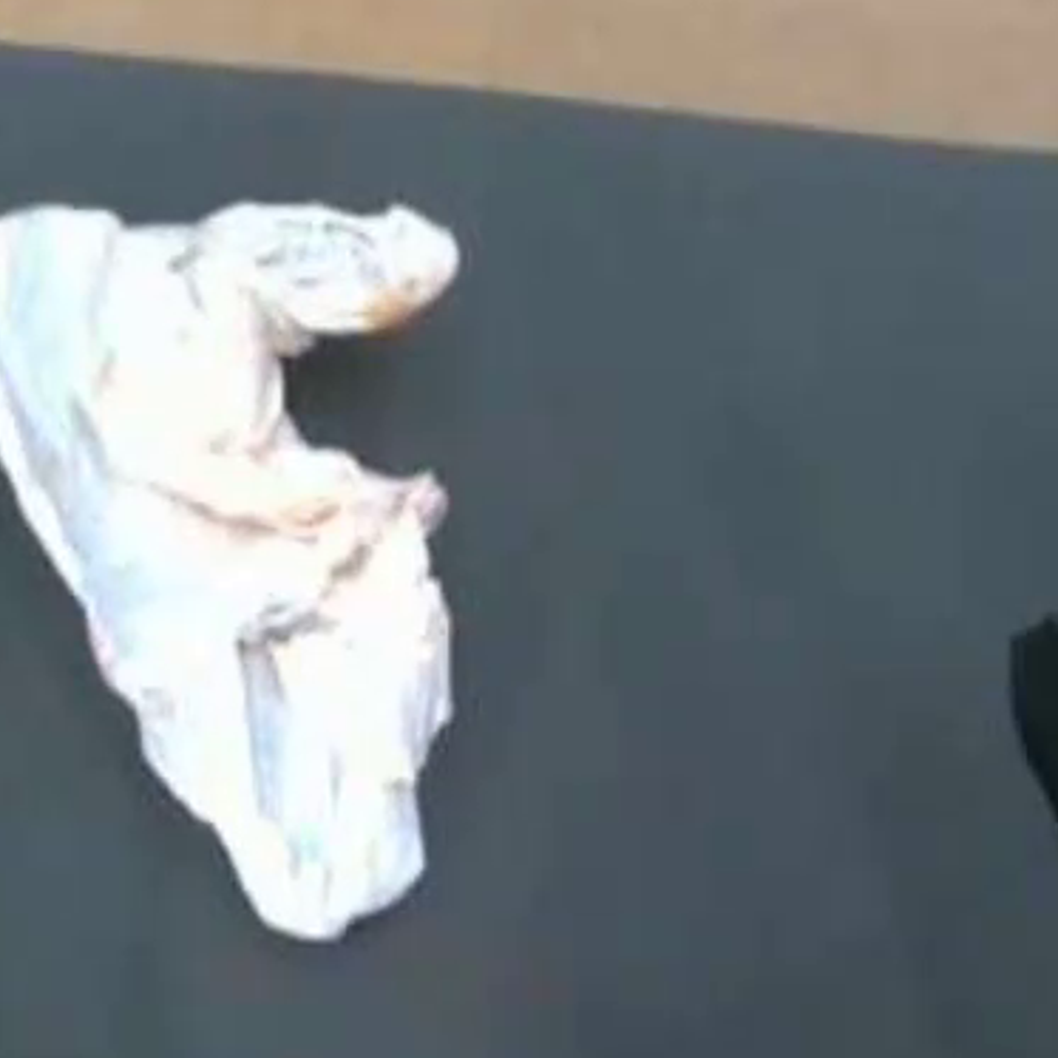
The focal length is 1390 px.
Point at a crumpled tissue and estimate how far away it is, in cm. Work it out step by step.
Pixel: (251, 537)
Edges: (198, 819), (206, 215)
Span in the image = √((206 - 198)² + (819 - 215)²) = 604 px
Actual span ≈ 8.0 cm
Depth = focal length · actual span / span in the image = 1390 · 8.0 / 604 = 18.4 cm
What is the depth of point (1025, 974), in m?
0.194
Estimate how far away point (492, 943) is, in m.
0.183
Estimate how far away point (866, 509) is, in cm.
23.2
